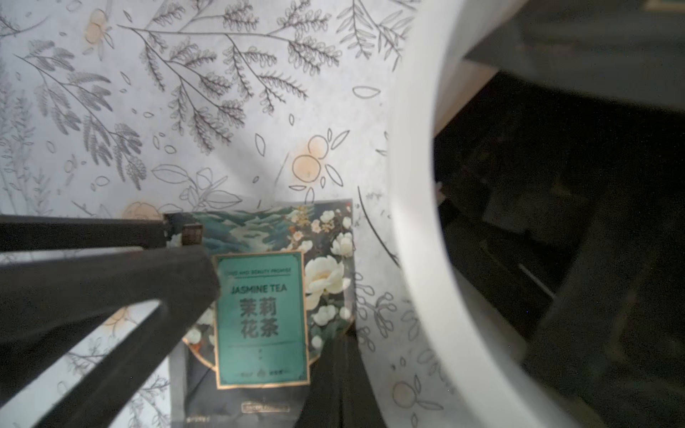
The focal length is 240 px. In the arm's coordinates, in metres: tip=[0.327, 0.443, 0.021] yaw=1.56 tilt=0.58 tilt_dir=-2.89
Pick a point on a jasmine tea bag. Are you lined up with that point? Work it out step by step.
Jasmine tea bag: pixel (259, 315)
Spot straight below the gripper: (342, 347)
Error right in the image ≈ -0.033 m
Error up in the image ≈ 0.012 m
Image right, in the arm's axes = (cos(yaw), sin(yaw)) = (cos(1.56), sin(1.56)) = (0.011, 1.000)
Image up, in the arm's axes = (-sin(yaw), cos(yaw)) = (-1.000, 0.011)
Move = error right · image right + error up · image up = -0.033 · (0.011, 1.000) + 0.012 · (-1.000, 0.011) = (-0.012, -0.033) m
New position = tip + move = (0.327, 0.443) + (-0.012, -0.033) = (0.315, 0.410) m
Length of the move = √((-0.012)² + (-0.033)²) = 0.035 m
Lined up (within 0.02 m)? 0.035 ≥ 0.02, so no
